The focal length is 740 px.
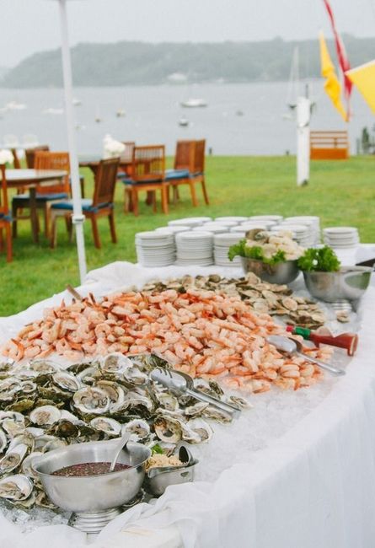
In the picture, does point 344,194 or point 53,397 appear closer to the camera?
point 53,397

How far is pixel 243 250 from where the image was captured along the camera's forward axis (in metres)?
3.23

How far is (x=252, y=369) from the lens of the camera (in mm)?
2107

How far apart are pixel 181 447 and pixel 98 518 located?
0.86 ft

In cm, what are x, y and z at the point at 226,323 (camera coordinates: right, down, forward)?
(12, 16, 235)

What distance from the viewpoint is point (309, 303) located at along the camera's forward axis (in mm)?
2873

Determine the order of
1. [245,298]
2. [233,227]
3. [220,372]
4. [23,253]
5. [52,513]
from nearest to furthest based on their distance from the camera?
[52,513]
[220,372]
[245,298]
[233,227]
[23,253]

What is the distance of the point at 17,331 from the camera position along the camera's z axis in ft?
8.89

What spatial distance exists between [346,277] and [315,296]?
0.16 metres

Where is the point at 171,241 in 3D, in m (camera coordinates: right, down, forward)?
(-0.08, -0.16, 3.70)

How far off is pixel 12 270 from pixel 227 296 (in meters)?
4.75

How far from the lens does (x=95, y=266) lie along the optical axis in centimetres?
693

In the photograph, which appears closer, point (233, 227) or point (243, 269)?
point (243, 269)

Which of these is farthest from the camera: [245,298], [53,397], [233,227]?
[233,227]

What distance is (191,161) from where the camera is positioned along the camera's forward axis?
10.2 meters

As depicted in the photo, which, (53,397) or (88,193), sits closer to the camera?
(53,397)

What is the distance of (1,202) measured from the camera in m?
11.2

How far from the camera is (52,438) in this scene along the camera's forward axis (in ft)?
5.31

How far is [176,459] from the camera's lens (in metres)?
1.58

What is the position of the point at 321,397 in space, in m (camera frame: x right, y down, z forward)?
(0.38, 0.35, 2.06)

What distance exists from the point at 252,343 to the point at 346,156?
16.4 m

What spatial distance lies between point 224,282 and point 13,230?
20.6ft

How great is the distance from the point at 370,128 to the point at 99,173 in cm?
3734
